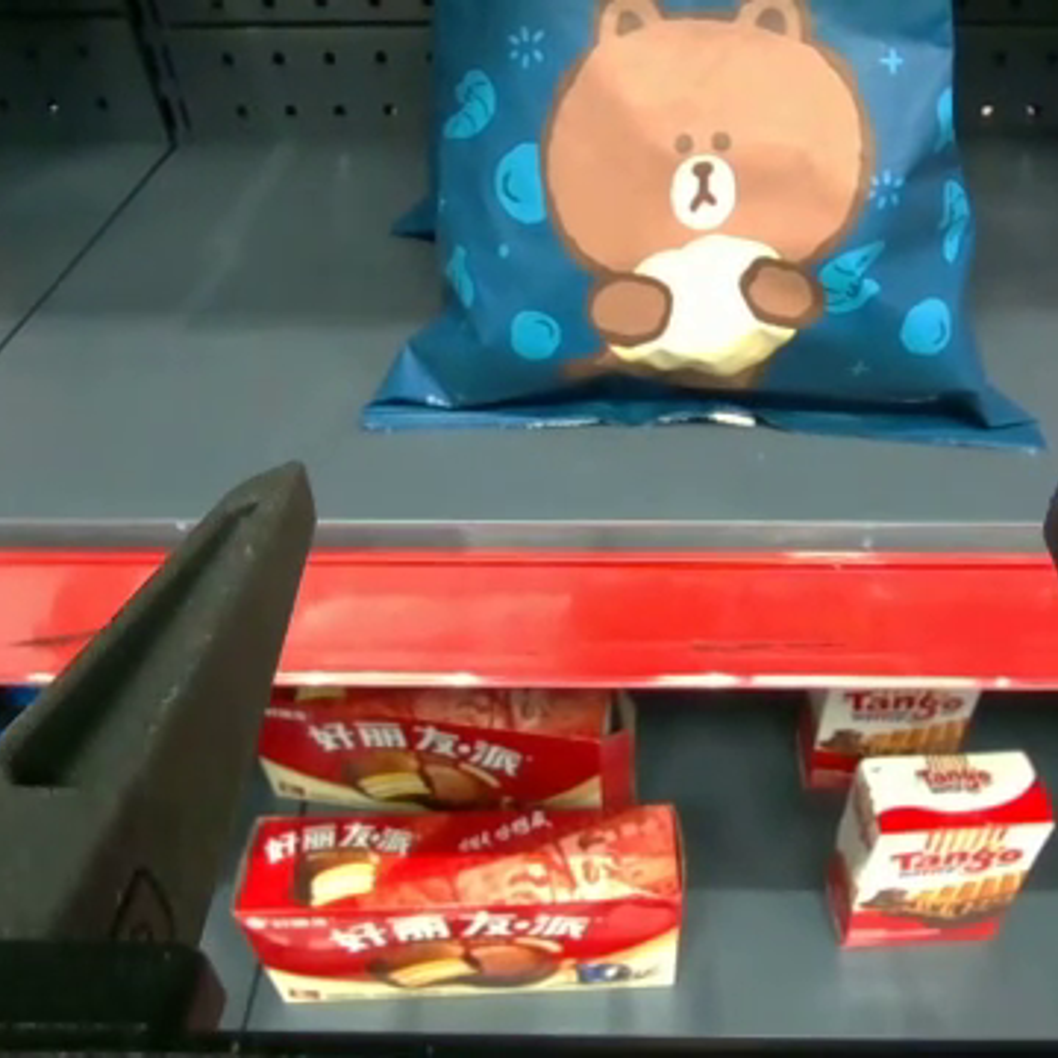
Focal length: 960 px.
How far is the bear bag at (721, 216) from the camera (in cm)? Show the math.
True span ≈ 15.9 cm
Edge pixels: (434, 207), (974, 224)
Span in pixels = √((974 - 434)² + (224 - 207)²) = 540 px
Depth = focal length · true span / span in pixels = 960 · 15.9 / 540 = 28.3 cm
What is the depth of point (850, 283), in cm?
27.1
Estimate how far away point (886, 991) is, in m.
0.584
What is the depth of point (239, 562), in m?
0.100
